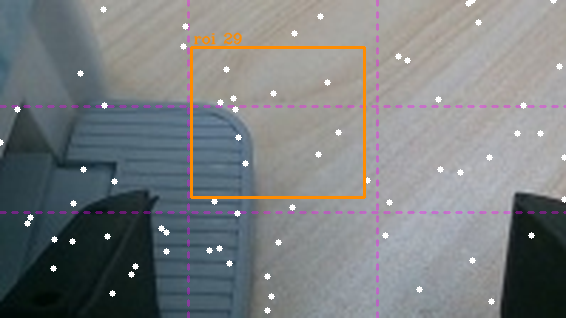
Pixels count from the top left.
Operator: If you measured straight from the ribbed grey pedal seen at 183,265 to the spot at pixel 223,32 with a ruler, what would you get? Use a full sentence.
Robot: The distance from the ribbed grey pedal seen at 183,265 to the spot at pixel 223,32 is 0.076 m.
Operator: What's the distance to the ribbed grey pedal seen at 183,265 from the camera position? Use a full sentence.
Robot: The camera's distance to the ribbed grey pedal seen at 183,265 comes out to 0.112 m.
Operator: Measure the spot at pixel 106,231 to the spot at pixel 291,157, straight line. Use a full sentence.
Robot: Taking depth into account, the spot at pixel 106,231 and the spot at pixel 291,157 are 0.063 m apart.
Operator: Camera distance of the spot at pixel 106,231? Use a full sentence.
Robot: The depth of the spot at pixel 106,231 is 0.081 m.
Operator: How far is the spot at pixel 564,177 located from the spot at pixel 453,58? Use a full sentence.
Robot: The vector from the spot at pixel 564,177 to the spot at pixel 453,58 has a length of 0.041 m.
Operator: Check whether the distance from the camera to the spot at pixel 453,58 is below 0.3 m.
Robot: Yes
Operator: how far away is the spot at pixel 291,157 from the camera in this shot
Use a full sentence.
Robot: In this image, the depth of the spot at pixel 291,157 is roughly 0.138 m.
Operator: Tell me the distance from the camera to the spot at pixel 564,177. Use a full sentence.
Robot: The estimated depth of the spot at pixel 564,177 from the camera is 0.128 m.
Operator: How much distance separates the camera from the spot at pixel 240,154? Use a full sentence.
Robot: The z-distance from the camera to the spot at pixel 240,154 is 0.125 m.
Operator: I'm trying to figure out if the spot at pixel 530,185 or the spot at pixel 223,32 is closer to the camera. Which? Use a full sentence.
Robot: Looking at the spot at pixel 530,185 and the spot at pixel 223,32, the camera sits closer to the spot at pixel 530,185.
